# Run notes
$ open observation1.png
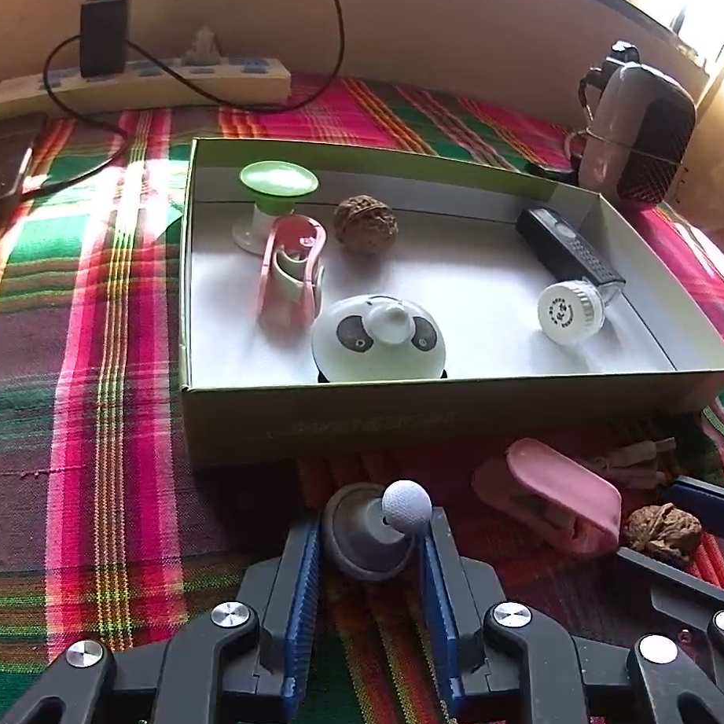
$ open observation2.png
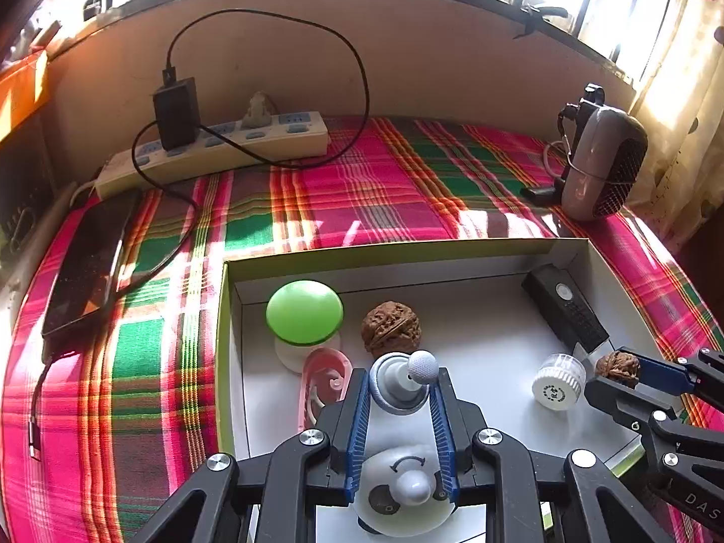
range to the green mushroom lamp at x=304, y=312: 12.6 centimetres.
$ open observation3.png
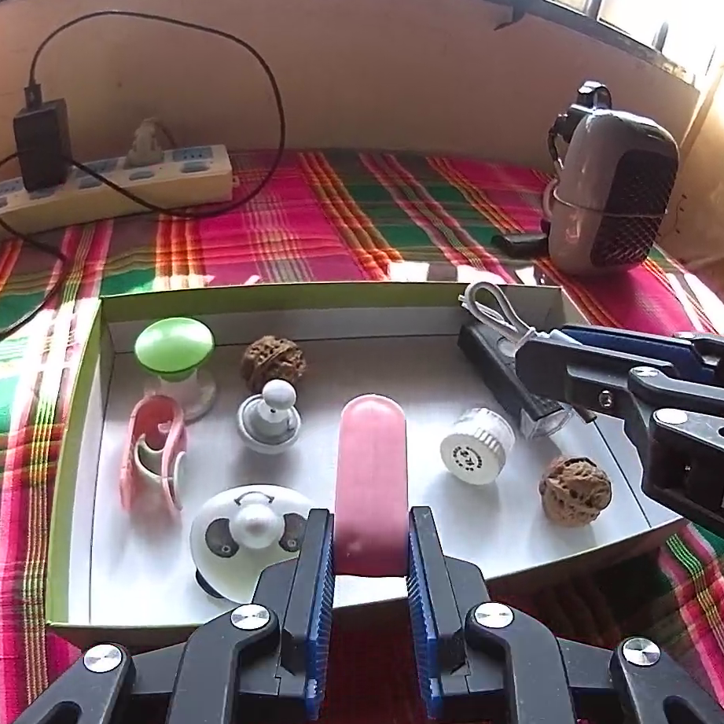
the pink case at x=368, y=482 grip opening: 1.7 centimetres.
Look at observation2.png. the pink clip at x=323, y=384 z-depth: 12.1 centimetres.
